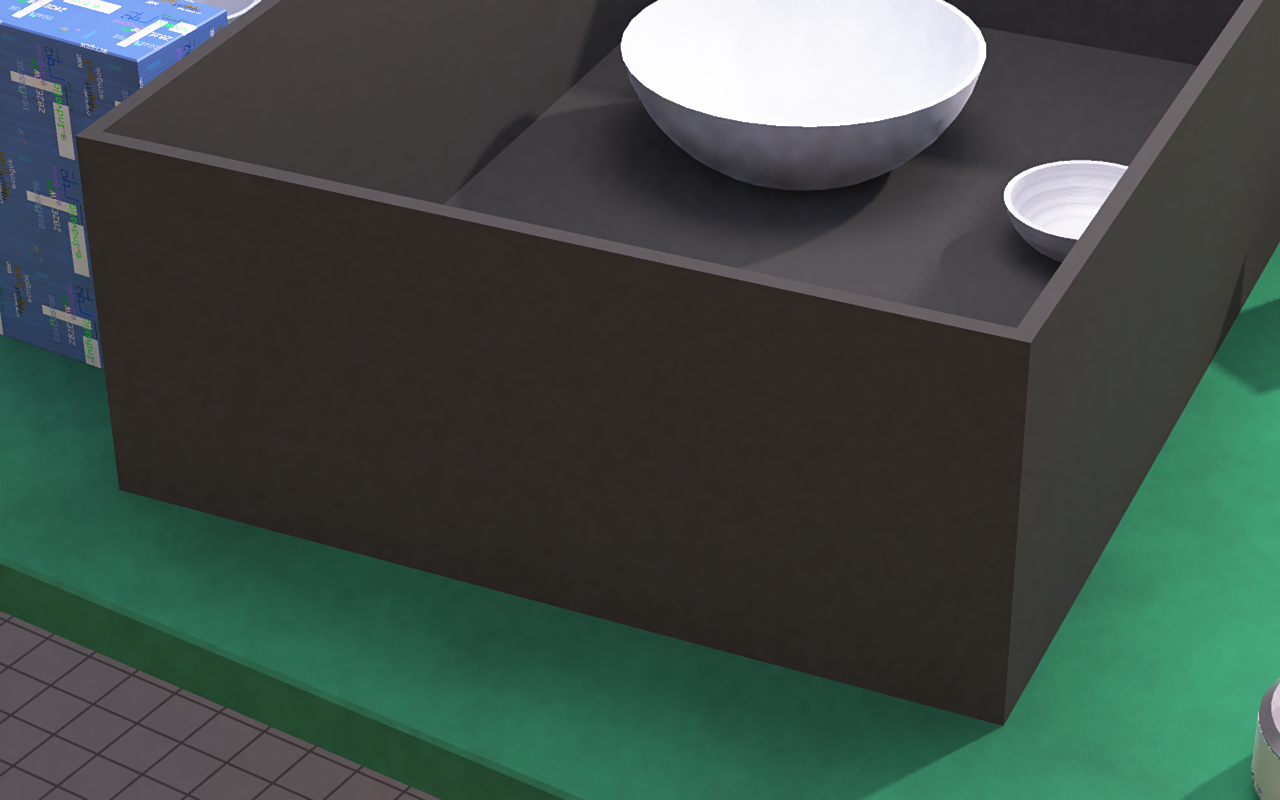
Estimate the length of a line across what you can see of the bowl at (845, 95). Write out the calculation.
True size ~ 16.4 cm
Endpoints: (638, 95), (969, 95)
Apparent size = 969 - 638 = 331 px
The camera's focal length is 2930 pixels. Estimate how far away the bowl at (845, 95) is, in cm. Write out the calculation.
Distance = focal length * true size / apparent size = 2930 * 16.4 / 331 = 145.2 cm
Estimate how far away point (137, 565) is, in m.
1.212
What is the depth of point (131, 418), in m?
1.236
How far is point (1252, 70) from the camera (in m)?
1.283
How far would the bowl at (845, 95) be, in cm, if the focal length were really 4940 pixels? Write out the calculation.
Distance = focal length * true size / apparent size = 4940 * 16.4 / 331 = 244.8 cm
